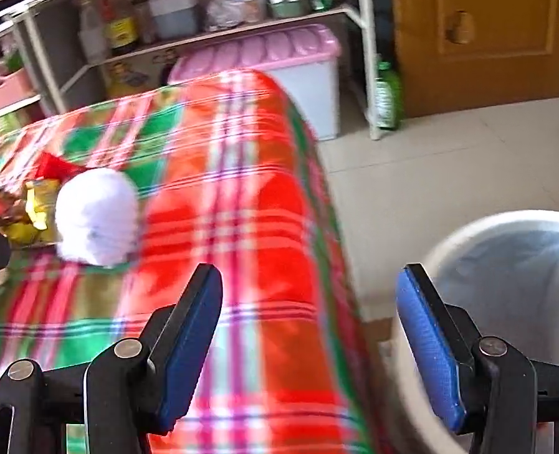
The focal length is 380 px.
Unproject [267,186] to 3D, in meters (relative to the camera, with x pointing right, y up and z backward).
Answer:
(-0.010, 0.032, -0.300)

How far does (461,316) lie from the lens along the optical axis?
0.287 ft

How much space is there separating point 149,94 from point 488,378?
1.690ft

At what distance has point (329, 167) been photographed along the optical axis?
1151 millimetres

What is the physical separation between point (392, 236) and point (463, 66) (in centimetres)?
70.3

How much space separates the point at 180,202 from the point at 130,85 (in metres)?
1.252

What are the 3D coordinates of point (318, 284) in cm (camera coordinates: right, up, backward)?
(2.5, -3.8, -25.1)

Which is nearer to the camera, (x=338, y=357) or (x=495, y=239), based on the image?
(x=338, y=357)

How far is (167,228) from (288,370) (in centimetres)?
14.7

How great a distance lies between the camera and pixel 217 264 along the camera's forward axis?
9.73 inches

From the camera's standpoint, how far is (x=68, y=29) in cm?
109.1

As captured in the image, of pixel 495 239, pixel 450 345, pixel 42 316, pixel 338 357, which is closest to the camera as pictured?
pixel 450 345

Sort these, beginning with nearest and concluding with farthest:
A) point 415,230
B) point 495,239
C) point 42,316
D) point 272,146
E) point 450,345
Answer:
point 450,345, point 42,316, point 495,239, point 272,146, point 415,230

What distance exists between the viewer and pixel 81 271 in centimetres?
26.7

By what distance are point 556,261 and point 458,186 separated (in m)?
0.769

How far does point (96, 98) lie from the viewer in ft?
4.296

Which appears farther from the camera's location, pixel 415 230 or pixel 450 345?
pixel 415 230

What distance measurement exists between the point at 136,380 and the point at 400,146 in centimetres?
120.1

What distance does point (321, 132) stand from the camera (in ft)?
4.006

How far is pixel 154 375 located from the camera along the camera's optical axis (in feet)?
0.244

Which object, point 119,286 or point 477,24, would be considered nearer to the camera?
point 119,286

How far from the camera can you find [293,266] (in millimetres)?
244

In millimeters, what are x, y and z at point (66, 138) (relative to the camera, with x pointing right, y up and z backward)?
(-278, 106, -436)
